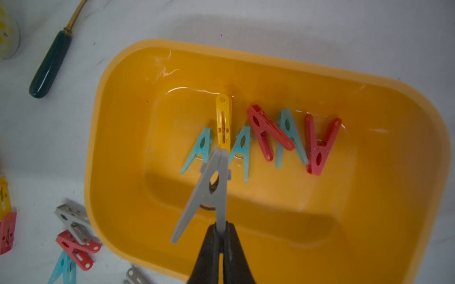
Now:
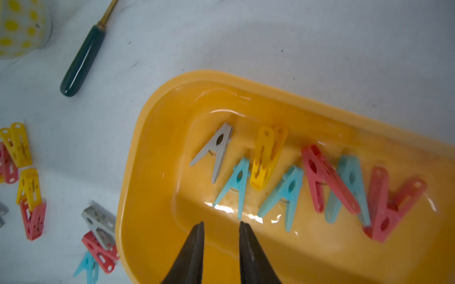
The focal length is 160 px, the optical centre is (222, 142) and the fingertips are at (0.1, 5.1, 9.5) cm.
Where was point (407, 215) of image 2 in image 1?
[333, 146]
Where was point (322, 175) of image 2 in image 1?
[263, 126]
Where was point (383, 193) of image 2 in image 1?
[312, 133]
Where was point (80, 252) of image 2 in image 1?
[56, 257]
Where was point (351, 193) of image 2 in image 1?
[288, 137]
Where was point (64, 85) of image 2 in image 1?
[32, 88]
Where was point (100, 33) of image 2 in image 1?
[66, 38]
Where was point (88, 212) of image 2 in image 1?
[61, 209]
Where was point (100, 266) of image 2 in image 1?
[78, 264]
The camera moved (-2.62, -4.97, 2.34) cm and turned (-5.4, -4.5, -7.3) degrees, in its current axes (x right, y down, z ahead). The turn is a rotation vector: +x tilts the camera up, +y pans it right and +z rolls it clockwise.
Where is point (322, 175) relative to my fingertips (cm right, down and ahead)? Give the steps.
In image 1: (263, 126)
Lens distortion: small
Without the rotation = (263, 126) rotated by (5.4, 4.5, 7.3) degrees = (280, 116)
Shift in y = 116 - 175 = -59 px
Pixels from centre = 116 - 142 = -26 px
Depth = (focal length × move down - pixels from centre × move ahead) / shift = (160 × (-4.97) - (-26) × 2.34) / (-59) = (-795.2 - (-60.84)) / (-59) = -734.36 / (-59) = 12.4 cm
Right of the camera ≈ 7.8 cm
Down from the camera ≈ 2.4 cm
Offset = (right, down, depth) - fingertips = (7.8, 2.4, 12.4) - (0.1, 5.1, 9.5) = (7.7, -2.7, 2.9) cm
Would closing now pinch that exact spot? no
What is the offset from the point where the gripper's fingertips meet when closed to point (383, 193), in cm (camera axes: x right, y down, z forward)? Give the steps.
In image 1: (312, 133)
Lens distortion: small
Without the rotation = (312, 133) rotated by (5.4, 4.5, 7.3) degrees = (331, 130)
Shift in y = 130 - 193 = -63 px
Pixels from centre = 130 - 142 = -12 px
Depth = (focal length × move down - pixels from centre × move ahead) / shift = (160 × (-4.97) - (-12) × 2.34) / (-63) = (-795.2 - (-28.08)) / (-63) = -767.12 / (-63) = 12.2 cm
Right of the camera ≈ 12.4 cm
Down from the camera ≈ 3.7 cm
Offset = (right, down, depth) - fingertips = (12.4, 3.7, 12.2) - (0.1, 5.1, 9.5) = (12.3, -1.4, 2.7) cm
Would closing now pinch that exact spot? no
